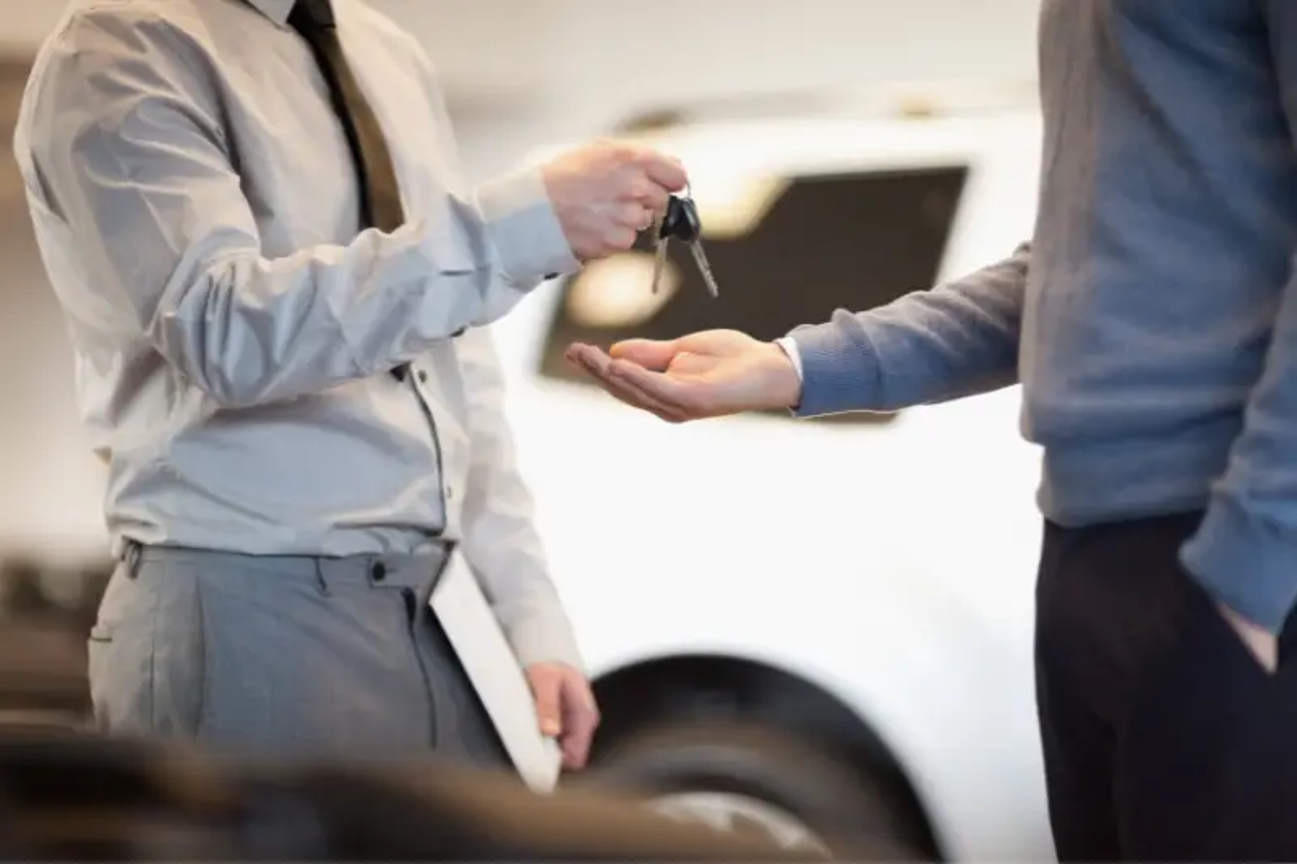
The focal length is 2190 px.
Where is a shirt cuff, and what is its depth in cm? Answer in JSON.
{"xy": [524, 229], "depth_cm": 188.0}
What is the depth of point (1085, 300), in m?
1.727
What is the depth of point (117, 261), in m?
1.885
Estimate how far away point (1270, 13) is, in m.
1.615
